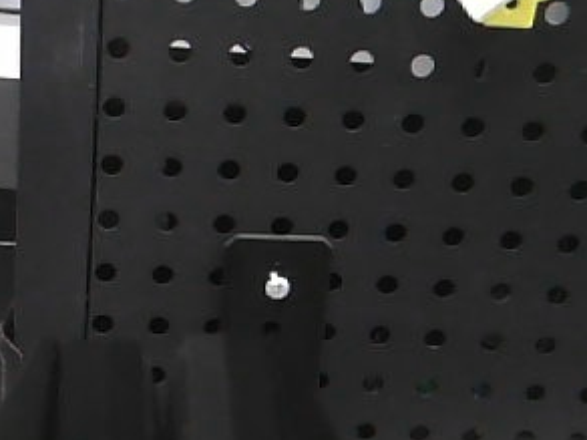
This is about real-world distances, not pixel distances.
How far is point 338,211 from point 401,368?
53 millimetres

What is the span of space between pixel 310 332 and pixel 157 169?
0.065m

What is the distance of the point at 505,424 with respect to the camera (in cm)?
30.7

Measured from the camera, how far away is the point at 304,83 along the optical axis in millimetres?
258

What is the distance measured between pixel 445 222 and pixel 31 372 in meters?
0.192

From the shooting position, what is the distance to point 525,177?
0.280 meters

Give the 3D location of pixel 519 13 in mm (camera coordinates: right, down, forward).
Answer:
(55, -51, 249)

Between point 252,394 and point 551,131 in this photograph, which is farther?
point 551,131

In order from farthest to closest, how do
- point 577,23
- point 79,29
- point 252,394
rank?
point 577,23
point 79,29
point 252,394

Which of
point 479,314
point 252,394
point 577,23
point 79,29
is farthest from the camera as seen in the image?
point 479,314

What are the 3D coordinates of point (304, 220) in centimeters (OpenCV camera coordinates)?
(0.3, 0.0, 27.4)

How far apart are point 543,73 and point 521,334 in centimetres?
7.6

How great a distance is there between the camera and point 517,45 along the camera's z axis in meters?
0.262

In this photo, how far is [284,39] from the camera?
0.830ft

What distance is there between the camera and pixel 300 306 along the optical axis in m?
0.281

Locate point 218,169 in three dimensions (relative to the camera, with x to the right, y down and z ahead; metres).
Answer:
(-0.020, -0.013, 0.264)

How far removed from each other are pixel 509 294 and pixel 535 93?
5.8cm

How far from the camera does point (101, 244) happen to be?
26.7 centimetres

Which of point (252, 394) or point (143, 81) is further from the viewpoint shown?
point (143, 81)

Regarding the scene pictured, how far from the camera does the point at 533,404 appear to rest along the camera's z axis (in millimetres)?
306

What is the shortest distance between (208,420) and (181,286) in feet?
0.608

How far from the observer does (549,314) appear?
0.966 ft

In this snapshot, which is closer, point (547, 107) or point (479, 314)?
point (547, 107)
